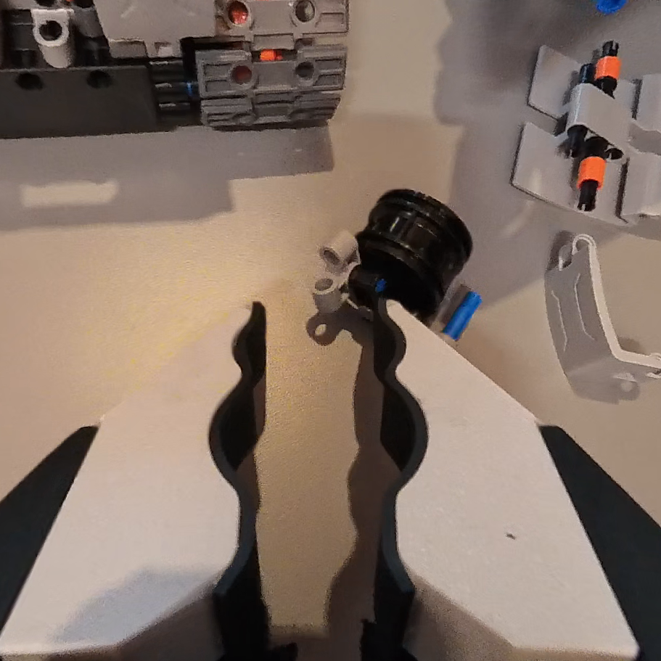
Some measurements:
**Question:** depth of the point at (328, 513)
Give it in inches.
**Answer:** 6.2 in

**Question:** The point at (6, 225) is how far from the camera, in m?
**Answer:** 0.164 m

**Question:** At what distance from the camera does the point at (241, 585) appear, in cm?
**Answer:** 7.0 cm

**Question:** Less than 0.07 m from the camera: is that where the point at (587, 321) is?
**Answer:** No

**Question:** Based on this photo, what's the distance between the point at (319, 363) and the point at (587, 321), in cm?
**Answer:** 7.6 cm

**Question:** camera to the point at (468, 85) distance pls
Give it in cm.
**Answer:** 20.3 cm

